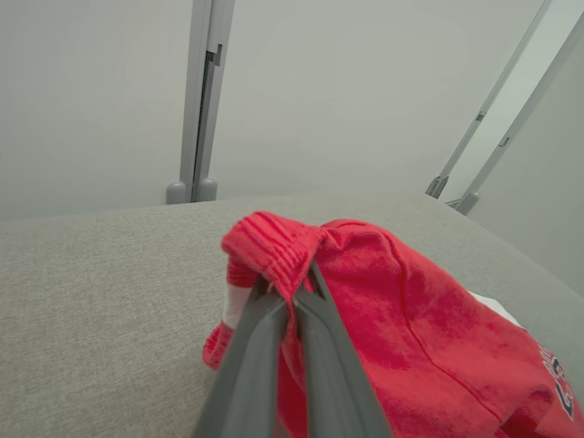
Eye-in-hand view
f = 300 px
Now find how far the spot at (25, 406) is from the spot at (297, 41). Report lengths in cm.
From the spot at (297, 41) to the spot at (25, 406) it is 64.7 cm.
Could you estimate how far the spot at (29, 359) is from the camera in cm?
From the viewpoint of this photo, the spot at (29, 359) is 16.2 cm away.
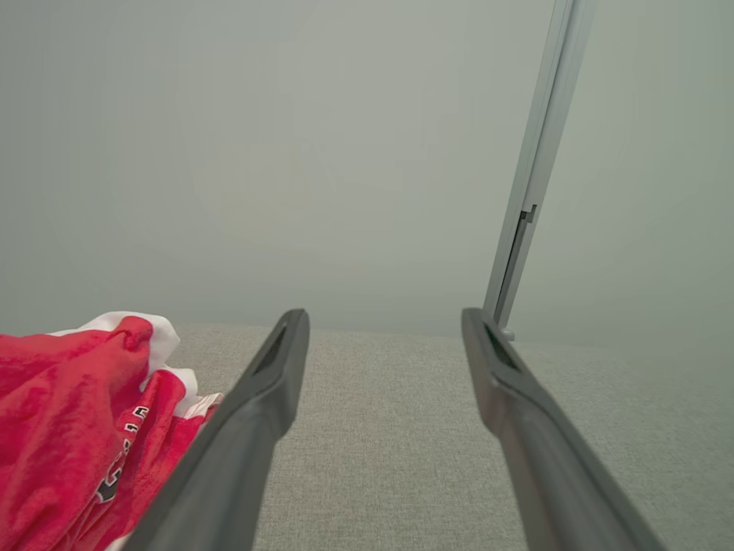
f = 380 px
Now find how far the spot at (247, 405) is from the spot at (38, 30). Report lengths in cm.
From the spot at (38, 30) to the spot at (247, 405) it is 75.3 cm.
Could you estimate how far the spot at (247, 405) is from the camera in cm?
From the viewpoint of this photo, the spot at (247, 405) is 7.4 cm away.
